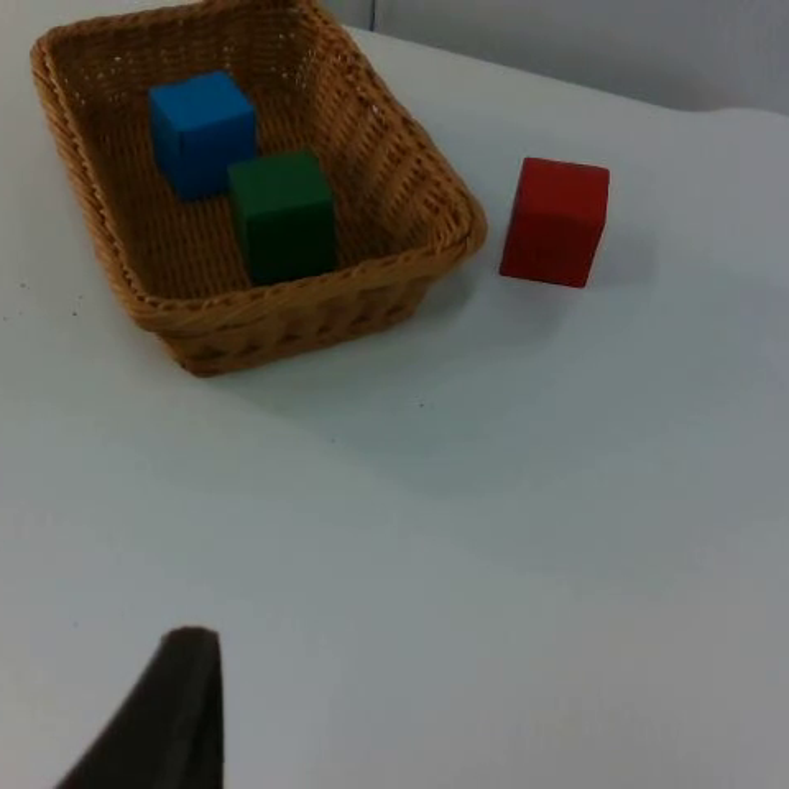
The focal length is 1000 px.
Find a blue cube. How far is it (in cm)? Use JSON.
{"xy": [203, 119], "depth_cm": 58.0}
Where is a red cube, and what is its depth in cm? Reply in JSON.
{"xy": [559, 201], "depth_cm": 54.8}
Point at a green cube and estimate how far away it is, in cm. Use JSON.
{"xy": [278, 193], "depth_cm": 53.3}
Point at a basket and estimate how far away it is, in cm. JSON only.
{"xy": [410, 221], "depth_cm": 56.2}
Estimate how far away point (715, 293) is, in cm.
57.2
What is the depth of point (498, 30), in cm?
74.6
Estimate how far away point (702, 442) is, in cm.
50.1
